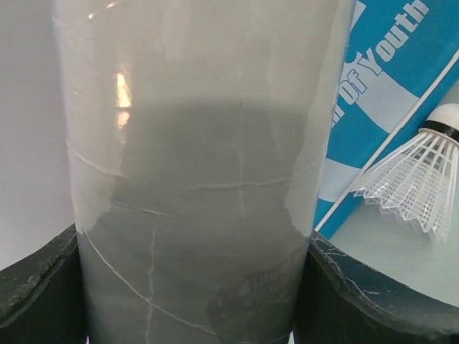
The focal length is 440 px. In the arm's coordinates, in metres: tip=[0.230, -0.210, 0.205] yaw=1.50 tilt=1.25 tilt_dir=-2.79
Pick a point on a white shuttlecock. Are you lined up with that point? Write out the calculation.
White shuttlecock: pixel (408, 183)
Spot straight below the gripper: (435, 233)
Offset right in the picture ≈ 0.004 m
Offset up in the picture ≈ 0.028 m
Picture right, in the arm's axes = (cos(yaw), sin(yaw)) = (cos(1.50), sin(1.50)) = (0.071, 0.997)
Picture up, in the arm's axes = (-sin(yaw), cos(yaw)) = (-0.997, 0.071)
Move = offset right × picture right + offset up × picture up = 0.004 × (0.071, 0.997) + 0.028 × (-0.997, 0.071) = (-0.028, 0.006) m
Goal = tip + move = (0.230, -0.210) + (-0.028, 0.006) = (0.202, -0.204) m
Length of the move = √((-0.028)² + 0.006²) = 0.029 m
Lined up (within 0.02 m)? 0.029 ≥ 0.02, so no
